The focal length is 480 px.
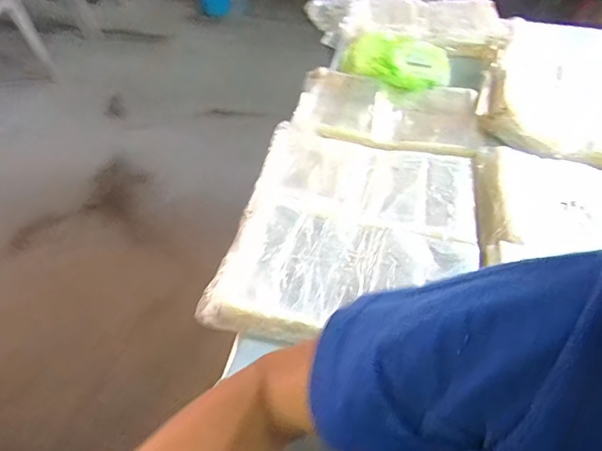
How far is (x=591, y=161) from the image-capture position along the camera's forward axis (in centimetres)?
96.2

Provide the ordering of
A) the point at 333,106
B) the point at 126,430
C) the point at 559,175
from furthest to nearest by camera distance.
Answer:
the point at 126,430 → the point at 333,106 → the point at 559,175

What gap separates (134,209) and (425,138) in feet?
5.103

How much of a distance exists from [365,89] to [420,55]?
8.85 inches

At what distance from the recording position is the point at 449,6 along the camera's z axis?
137.1cm

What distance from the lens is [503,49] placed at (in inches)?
50.98

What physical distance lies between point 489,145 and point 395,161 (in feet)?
0.660

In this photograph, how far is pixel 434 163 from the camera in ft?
2.993

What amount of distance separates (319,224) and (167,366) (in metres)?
1.354

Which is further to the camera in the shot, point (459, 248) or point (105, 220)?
point (105, 220)

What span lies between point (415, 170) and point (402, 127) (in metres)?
0.139

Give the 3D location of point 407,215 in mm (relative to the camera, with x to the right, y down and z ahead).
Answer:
(186, -18, 831)

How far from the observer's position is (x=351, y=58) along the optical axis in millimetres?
1294

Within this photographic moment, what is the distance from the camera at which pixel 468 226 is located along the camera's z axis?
32.05 inches

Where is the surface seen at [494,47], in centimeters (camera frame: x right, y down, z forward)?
(52.4, -48.5, 129.4)

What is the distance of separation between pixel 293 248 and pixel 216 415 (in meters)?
0.466

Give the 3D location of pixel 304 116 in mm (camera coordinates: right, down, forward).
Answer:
(7, -225, 980)

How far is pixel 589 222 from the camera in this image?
83.7 cm

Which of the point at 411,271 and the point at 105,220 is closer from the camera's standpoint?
the point at 411,271

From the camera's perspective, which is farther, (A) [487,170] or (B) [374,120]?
(B) [374,120]

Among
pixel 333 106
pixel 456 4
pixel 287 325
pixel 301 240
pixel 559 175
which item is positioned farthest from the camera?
pixel 456 4

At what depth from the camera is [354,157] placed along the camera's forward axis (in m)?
0.927

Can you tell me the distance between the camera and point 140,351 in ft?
6.133
